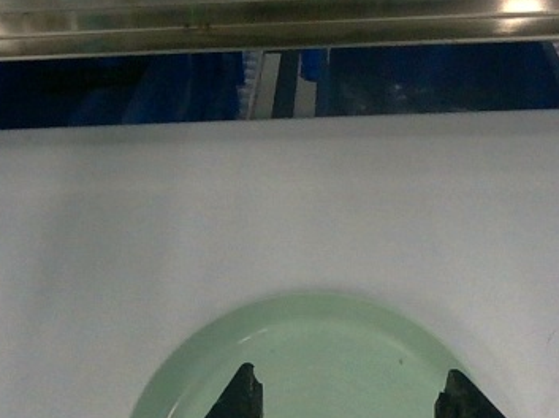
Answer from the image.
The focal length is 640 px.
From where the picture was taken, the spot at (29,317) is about 38.1 centimeters away.
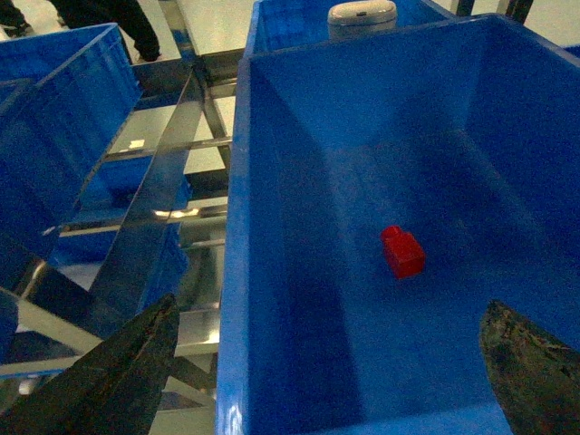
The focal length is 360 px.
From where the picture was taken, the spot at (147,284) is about 48.7 centimeters away.
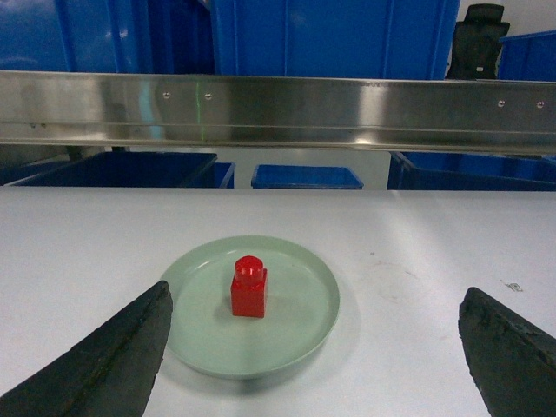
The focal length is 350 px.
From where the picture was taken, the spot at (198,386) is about 27.6 centimeters away.
